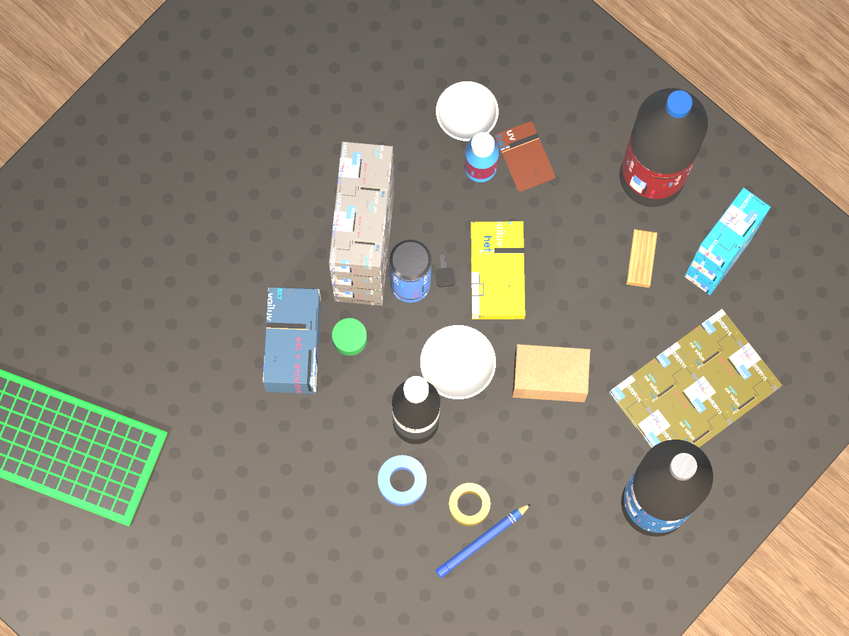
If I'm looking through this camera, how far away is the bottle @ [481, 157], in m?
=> about 2.86 m
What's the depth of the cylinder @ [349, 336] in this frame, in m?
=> about 2.88 m
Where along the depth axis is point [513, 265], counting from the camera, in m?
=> about 2.90 m
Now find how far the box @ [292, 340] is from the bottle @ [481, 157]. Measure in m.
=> about 0.34 m
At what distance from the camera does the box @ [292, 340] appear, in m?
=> about 2.83 m
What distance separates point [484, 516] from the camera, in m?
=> about 2.83 m
